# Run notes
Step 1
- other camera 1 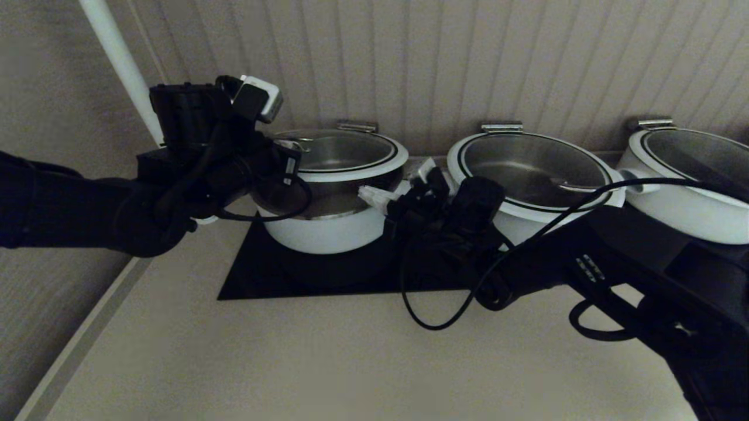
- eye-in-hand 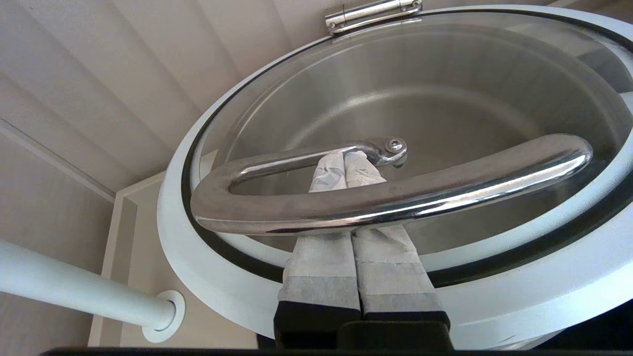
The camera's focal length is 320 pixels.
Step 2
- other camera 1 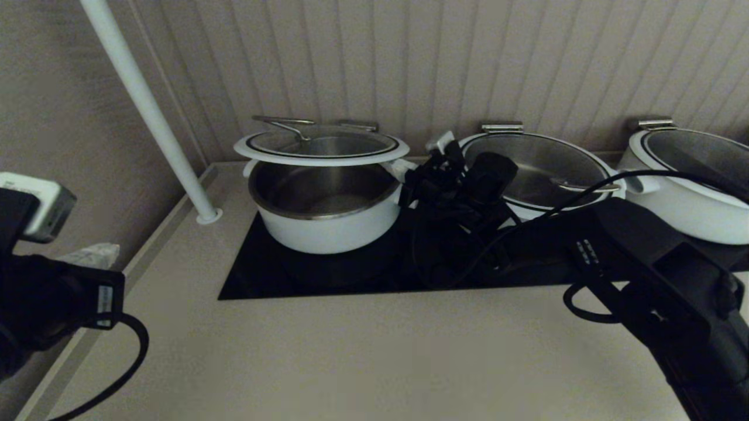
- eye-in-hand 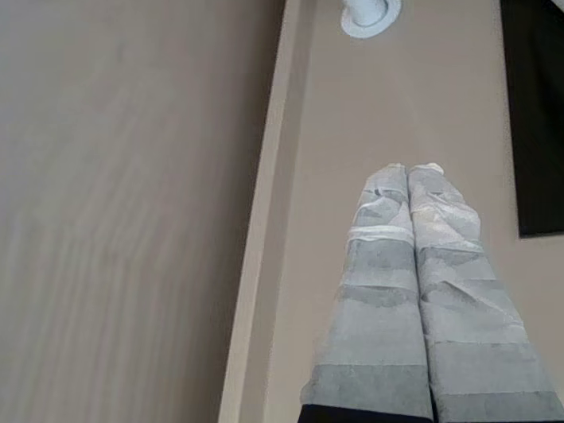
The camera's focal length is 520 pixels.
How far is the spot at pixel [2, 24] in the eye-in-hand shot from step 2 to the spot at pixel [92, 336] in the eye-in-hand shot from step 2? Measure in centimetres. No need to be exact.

My estimate is 18 centimeters.

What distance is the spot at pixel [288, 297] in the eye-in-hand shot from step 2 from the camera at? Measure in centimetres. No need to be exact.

Roughly 38 centimeters from the viewpoint.

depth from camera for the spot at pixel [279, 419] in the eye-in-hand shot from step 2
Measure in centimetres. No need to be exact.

I'd estimate 34 centimeters.

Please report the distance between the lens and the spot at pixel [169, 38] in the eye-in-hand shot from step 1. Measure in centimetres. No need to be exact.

About 39 centimeters.

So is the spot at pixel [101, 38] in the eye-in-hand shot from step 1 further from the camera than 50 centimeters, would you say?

no

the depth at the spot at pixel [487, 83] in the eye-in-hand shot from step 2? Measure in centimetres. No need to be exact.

Looks like 36 centimeters.

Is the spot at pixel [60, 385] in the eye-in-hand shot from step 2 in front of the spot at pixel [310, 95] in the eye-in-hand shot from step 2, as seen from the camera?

yes

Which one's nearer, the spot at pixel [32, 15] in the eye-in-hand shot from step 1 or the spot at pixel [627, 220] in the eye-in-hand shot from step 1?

The spot at pixel [627, 220] in the eye-in-hand shot from step 1 is closer.

